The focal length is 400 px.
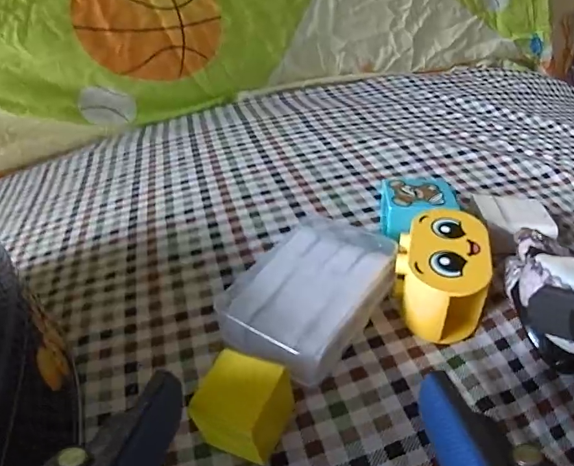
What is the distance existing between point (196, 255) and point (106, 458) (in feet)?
0.548

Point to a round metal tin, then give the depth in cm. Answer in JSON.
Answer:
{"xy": [6, 324], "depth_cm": 11.2}

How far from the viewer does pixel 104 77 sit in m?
0.373

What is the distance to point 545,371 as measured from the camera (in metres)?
0.138

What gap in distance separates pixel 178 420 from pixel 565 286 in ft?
0.455

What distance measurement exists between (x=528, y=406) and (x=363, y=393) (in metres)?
0.070

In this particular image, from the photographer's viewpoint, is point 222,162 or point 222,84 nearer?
point 222,162

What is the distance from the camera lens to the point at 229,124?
39.9 cm

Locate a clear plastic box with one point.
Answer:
(310, 301)

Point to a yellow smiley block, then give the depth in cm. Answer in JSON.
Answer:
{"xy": [446, 279], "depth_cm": 14.9}

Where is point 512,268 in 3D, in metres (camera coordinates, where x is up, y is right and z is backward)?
(-0.014, 0.099, -0.154)

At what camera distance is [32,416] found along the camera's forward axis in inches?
4.19

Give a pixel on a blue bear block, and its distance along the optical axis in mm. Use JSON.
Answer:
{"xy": [414, 207], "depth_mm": 193}

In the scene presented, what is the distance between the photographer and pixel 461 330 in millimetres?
160

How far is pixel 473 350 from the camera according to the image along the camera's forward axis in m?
0.154

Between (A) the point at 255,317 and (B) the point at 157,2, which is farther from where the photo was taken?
(B) the point at 157,2

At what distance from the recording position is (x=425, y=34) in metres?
0.472

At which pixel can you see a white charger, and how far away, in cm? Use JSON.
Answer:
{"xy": [511, 220], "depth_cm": 19.4}

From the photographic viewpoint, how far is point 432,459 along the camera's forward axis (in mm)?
118

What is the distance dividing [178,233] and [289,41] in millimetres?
297

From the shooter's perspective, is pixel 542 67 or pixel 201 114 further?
pixel 542 67

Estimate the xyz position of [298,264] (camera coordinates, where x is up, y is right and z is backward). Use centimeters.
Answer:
(-1.4, 0.5, -18.1)

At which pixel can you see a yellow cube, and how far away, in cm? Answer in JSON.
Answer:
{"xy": [242, 415], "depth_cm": 11.4}
